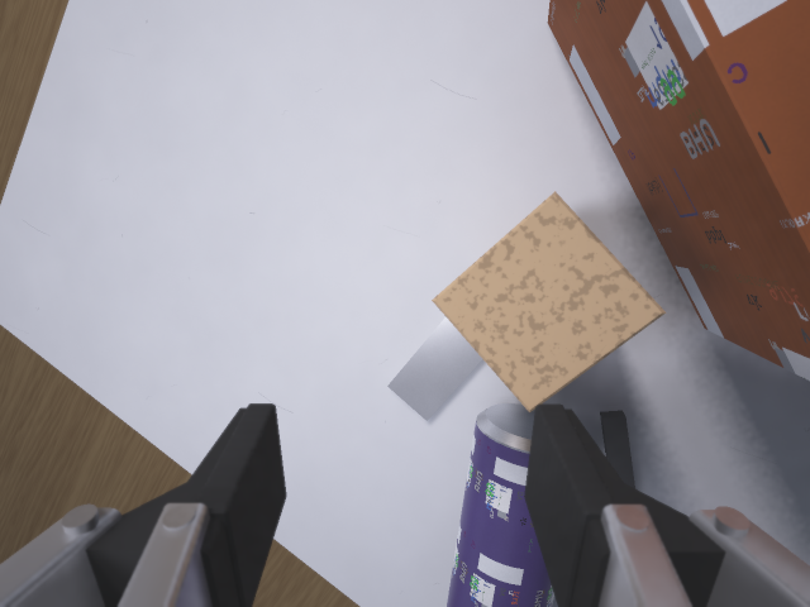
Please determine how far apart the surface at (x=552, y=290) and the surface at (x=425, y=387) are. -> Approx. 16 centimetres.
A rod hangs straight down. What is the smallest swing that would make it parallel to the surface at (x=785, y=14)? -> Approx. 90°.
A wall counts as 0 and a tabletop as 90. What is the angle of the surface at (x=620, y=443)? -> Approx. 90°.
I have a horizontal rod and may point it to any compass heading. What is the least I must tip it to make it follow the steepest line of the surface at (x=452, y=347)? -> Approx. 0°.
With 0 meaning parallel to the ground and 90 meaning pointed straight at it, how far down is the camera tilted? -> Approx. 74°.
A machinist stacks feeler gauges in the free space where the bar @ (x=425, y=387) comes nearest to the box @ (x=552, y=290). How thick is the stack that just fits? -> Approx. 2 centimetres.
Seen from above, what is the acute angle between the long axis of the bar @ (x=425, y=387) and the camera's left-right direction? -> Approx. 51°.
